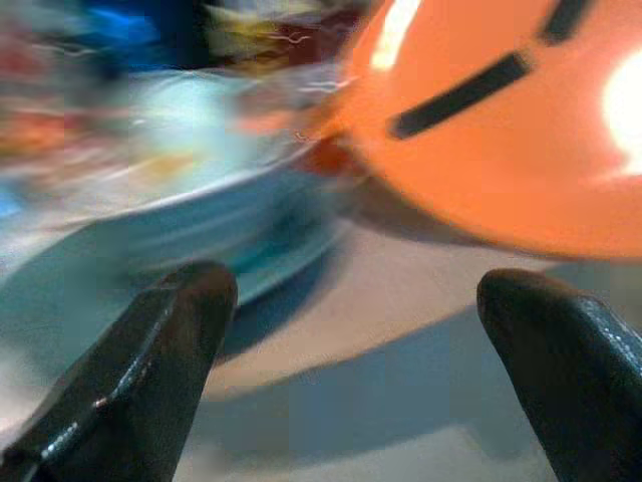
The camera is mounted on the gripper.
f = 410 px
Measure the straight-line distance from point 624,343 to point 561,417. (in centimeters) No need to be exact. 2 centimeters
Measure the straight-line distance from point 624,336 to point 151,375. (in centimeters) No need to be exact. 7 centimeters
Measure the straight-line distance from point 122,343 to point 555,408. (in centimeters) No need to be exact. 7 centimeters
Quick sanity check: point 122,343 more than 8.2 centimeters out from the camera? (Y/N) N
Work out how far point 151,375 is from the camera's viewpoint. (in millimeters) 63 millimeters
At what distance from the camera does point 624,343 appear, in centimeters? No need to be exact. 6 centimeters
